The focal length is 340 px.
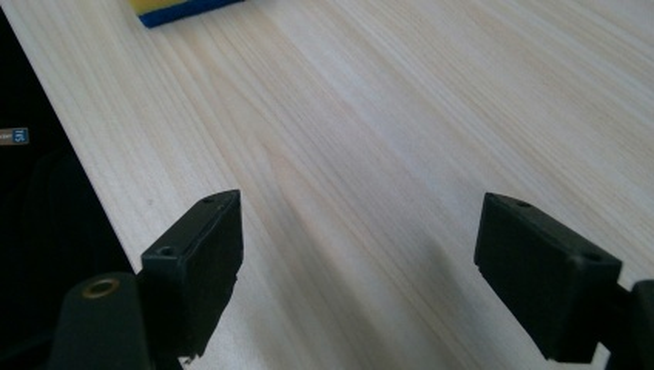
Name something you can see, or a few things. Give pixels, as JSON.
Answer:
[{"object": "sponge", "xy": [182, 8]}]

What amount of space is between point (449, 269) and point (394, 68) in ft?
0.291

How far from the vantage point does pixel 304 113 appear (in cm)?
14.5

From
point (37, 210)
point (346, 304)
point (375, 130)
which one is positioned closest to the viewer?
point (346, 304)

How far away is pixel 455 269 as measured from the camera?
0.393ft

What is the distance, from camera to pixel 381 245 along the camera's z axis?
124 millimetres

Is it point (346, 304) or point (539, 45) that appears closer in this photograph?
point (346, 304)

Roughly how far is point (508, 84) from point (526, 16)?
0.130ft

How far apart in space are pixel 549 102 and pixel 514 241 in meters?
0.090

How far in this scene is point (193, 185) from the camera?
0.447 ft

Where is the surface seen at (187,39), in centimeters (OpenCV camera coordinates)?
(-6.8, -7.1, 16.2)

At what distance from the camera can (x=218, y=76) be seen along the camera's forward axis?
154 millimetres

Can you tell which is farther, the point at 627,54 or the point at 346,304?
the point at 627,54

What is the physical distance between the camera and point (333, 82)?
0.149 metres

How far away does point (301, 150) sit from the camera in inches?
5.47

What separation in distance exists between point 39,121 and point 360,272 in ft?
0.947

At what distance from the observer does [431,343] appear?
0.369 ft

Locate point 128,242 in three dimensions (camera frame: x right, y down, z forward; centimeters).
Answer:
(-7.7, 2.3, 12.9)
